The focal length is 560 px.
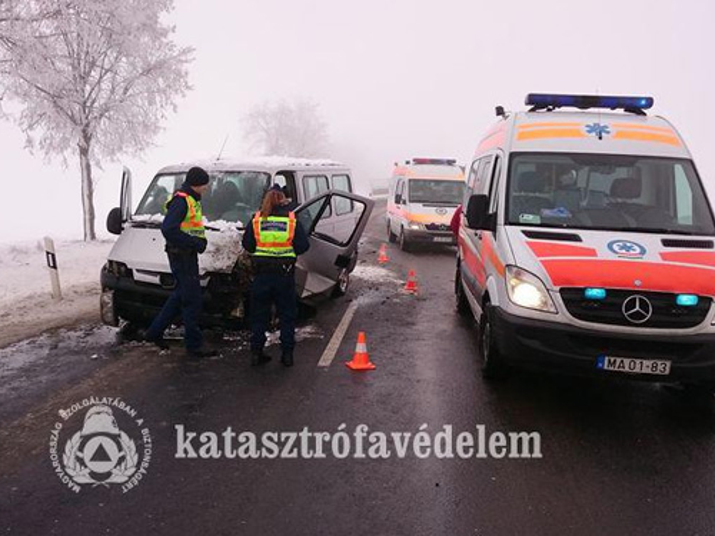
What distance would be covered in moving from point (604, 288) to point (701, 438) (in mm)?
1395

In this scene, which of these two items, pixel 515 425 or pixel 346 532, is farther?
pixel 515 425

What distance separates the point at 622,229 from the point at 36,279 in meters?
10.5

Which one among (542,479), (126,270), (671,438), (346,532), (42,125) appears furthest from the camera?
(42,125)

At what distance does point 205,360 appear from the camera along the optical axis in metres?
5.98

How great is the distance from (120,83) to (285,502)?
58.0ft

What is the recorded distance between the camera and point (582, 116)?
6.12m

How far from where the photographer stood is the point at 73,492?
3480mm

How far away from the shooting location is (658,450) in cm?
417

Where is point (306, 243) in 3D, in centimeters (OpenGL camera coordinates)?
(-53, 25, -585)

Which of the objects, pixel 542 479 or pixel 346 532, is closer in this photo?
pixel 346 532

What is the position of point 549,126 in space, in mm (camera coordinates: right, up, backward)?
(2026, 1491, -5923)

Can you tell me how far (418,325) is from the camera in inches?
305

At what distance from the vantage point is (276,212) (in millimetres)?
5674

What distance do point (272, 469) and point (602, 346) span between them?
2696 millimetres

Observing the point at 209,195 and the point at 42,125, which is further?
the point at 42,125

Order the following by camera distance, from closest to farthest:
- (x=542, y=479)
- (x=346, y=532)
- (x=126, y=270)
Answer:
(x=346, y=532), (x=542, y=479), (x=126, y=270)

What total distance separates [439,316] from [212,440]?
474 centimetres

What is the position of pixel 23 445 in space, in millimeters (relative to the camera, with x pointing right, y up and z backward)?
(-2413, -1282, -4052)

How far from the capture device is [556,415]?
4739mm

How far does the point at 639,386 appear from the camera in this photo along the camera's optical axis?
551 centimetres

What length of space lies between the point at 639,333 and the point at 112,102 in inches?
678

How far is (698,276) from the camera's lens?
14.6 ft
